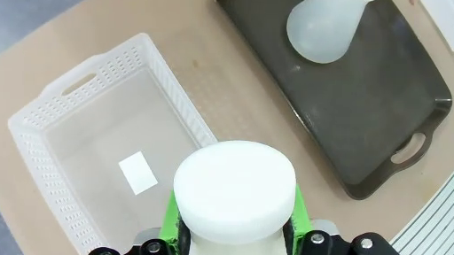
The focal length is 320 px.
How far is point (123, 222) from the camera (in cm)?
40.8
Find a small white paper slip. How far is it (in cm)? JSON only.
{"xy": [135, 166], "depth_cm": 42.2}
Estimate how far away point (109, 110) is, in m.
0.43
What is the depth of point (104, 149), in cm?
42.0
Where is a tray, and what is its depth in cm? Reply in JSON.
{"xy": [363, 104], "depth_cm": 47.8}
